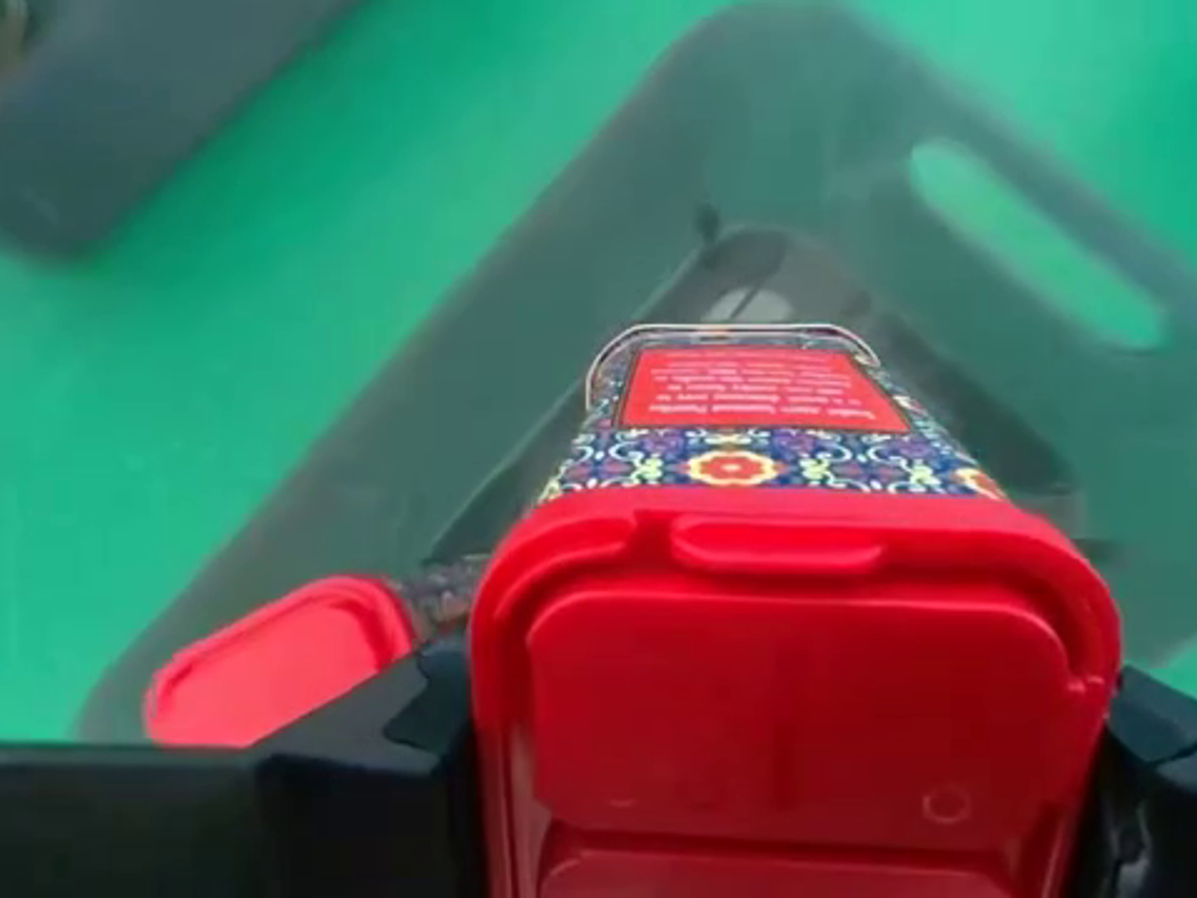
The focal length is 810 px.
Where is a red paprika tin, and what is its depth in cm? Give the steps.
Location: (794, 639)
Edge pixels: (475, 611), (1113, 611)
Apparent span = 1113 − 475 = 638 px
Actual span ≈ 4.6 cm
Depth = focal length × actual span ÷ apparent span = 810 × 4.6 ÷ 638 = 5.8 cm
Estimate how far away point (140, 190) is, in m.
0.230
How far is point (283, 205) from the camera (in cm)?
23.9
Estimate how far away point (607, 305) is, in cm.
21.8
